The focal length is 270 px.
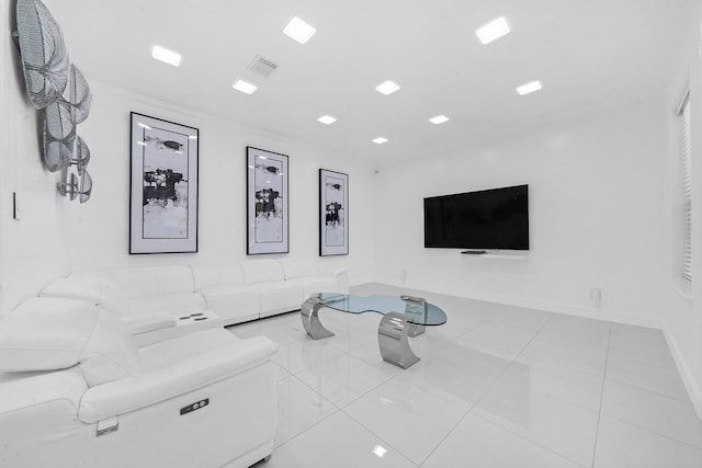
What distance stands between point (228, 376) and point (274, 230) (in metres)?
3.76

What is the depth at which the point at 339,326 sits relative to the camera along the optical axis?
3.58 metres

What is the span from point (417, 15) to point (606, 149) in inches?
139

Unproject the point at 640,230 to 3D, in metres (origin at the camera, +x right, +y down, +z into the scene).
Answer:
(3.87, -0.04, 3.58)

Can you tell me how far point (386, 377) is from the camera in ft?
7.39

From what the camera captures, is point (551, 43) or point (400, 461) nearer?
point (400, 461)

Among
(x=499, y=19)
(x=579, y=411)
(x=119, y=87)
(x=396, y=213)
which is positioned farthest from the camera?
(x=396, y=213)

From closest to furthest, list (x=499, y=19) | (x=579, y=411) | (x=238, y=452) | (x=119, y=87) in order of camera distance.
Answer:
(x=238, y=452) < (x=579, y=411) < (x=499, y=19) < (x=119, y=87)

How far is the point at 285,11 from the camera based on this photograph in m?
2.24

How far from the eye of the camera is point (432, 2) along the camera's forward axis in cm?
214

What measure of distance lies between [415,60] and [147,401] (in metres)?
3.45

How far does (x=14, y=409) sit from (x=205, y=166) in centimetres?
391

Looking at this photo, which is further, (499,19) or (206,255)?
(206,255)

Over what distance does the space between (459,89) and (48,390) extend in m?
4.23

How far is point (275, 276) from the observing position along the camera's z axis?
4.48 meters

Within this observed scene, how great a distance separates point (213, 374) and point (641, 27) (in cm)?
420

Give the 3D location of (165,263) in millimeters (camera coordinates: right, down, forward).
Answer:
(-2638, 420, 3789)

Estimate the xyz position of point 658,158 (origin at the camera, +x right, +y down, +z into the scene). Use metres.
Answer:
(3.98, -0.98, 3.45)

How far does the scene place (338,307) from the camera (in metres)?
3.00

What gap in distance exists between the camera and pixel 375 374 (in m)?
2.31

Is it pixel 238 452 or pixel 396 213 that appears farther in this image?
pixel 396 213

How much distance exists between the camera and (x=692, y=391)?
197cm

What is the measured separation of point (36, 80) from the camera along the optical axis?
1.33m
